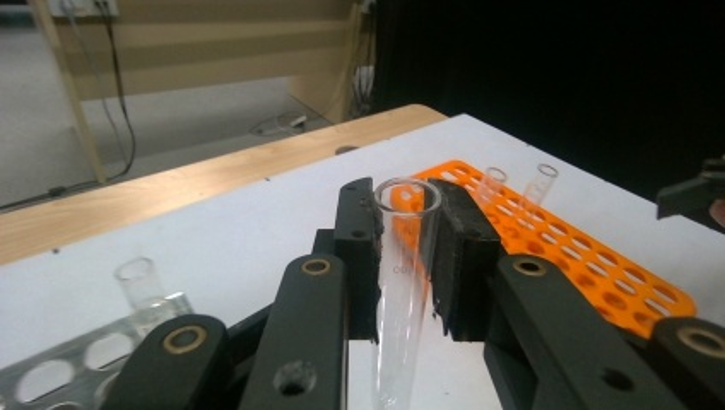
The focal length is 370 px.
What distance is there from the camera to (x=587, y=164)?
43.09 inches

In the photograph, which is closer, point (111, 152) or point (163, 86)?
point (163, 86)

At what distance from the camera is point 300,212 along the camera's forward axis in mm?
384

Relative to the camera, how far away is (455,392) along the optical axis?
0.835 feet

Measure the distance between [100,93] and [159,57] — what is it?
0.234m

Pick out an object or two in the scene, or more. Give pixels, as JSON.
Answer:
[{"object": "clear test tube", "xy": [404, 282]}]

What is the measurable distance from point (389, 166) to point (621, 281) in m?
0.276

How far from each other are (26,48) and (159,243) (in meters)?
3.151

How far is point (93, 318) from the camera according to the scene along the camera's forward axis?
26.0 cm

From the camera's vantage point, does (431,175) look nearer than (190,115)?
Yes

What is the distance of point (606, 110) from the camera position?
1.019 m

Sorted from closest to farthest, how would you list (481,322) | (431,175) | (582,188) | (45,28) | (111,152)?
(481,322)
(431,175)
(582,188)
(45,28)
(111,152)

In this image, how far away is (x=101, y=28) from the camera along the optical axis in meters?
1.158

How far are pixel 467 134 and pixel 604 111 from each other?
68.8 centimetres

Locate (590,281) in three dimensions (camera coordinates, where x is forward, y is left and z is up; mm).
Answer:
(291, -180, -60)

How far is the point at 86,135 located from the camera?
4.395 feet

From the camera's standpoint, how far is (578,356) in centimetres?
5.2

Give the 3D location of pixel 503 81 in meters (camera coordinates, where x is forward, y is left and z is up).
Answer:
(1.236, -0.472, 0.415)
